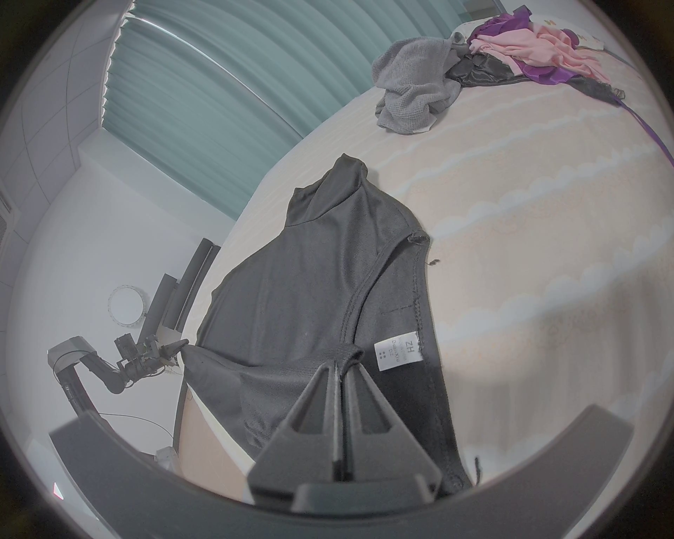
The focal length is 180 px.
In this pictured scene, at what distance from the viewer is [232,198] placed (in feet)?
7.00

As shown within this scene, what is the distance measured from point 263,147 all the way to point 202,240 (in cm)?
141.4

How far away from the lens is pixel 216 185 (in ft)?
6.45

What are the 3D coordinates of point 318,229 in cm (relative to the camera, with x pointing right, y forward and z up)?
(-2.6, 24.9, 5.6)

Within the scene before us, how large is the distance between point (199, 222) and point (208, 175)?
63.1 cm

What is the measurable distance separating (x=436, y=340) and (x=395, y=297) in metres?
0.04

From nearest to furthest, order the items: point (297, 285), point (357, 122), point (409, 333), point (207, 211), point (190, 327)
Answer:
point (409, 333) → point (297, 285) → point (357, 122) → point (190, 327) → point (207, 211)

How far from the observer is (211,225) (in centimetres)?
216.6

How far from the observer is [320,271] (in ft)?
0.66

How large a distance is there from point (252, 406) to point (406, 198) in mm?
276

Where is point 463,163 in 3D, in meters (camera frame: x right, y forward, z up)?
(0.127, 0.143, 0.106)

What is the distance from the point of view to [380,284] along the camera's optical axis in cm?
14.5

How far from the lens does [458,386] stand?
0.08 meters

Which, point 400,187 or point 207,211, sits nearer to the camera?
point 400,187

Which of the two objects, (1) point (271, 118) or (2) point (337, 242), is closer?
(2) point (337, 242)

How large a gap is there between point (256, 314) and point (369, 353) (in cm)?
19.4

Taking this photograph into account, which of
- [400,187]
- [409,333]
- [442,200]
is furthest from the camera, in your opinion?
[400,187]

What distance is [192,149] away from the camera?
1491mm

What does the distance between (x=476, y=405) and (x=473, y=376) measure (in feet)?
0.05

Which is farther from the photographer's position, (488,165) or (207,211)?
(207,211)

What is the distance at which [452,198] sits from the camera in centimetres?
13.7

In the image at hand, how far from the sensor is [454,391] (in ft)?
0.26

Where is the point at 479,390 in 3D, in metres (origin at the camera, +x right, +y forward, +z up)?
(0.077, 0.071, -0.065)
